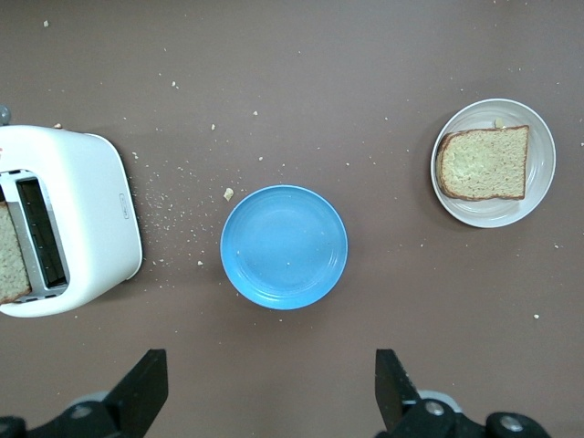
the on-screen vertical direction for getting the toaster at (64, 182) to the blue plate at (285, 251) is down
To place the blue plate at (285, 251) at the toaster at (64, 182), the robot would have to move it horizontally to the left in the image.
